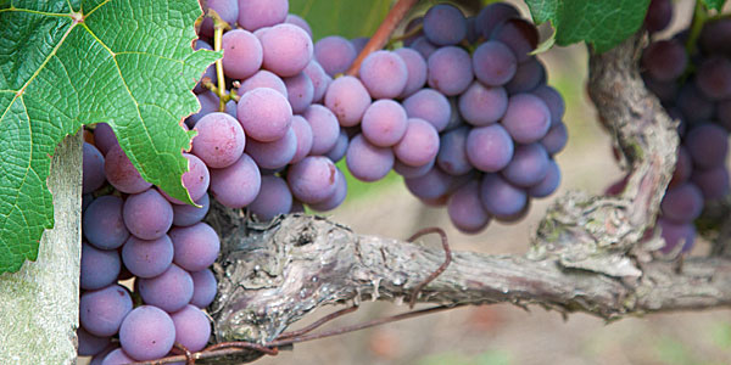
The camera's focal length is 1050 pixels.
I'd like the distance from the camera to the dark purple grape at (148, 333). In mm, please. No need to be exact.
328 millimetres
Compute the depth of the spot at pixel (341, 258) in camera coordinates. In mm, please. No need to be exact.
363 millimetres
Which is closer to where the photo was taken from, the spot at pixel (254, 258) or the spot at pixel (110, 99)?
the spot at pixel (110, 99)
